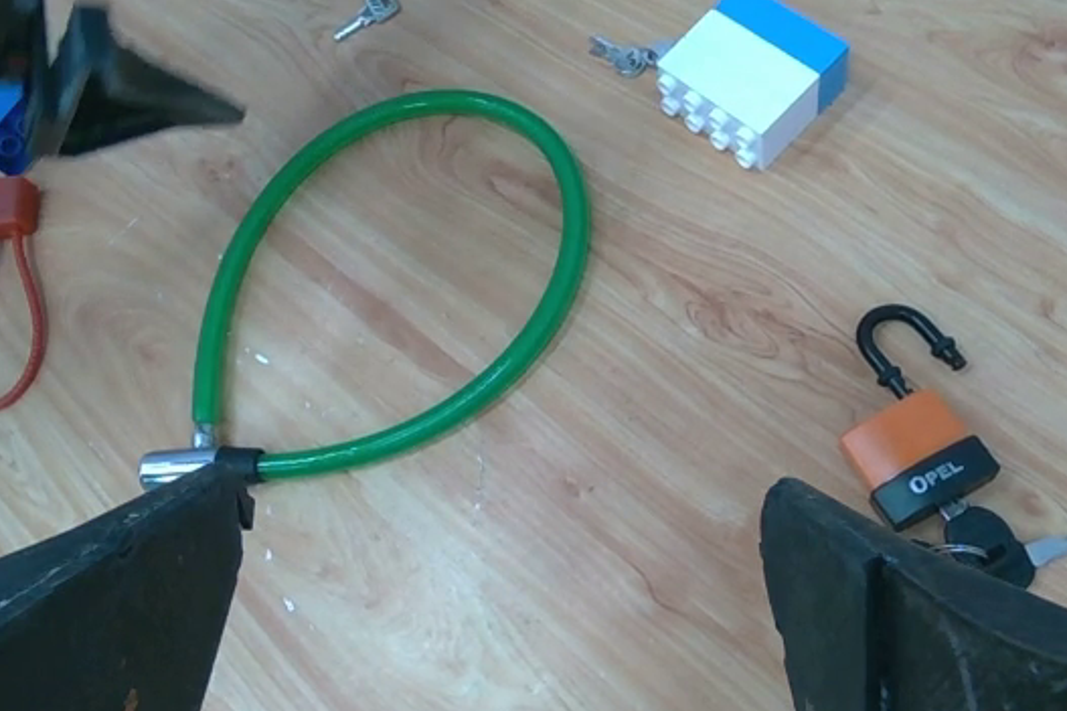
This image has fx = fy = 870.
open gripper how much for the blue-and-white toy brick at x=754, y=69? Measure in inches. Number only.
2.8
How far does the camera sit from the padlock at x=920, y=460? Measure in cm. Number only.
32.9
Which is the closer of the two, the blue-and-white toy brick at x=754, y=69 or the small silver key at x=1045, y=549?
small silver key
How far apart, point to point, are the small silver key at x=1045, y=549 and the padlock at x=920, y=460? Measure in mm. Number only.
58
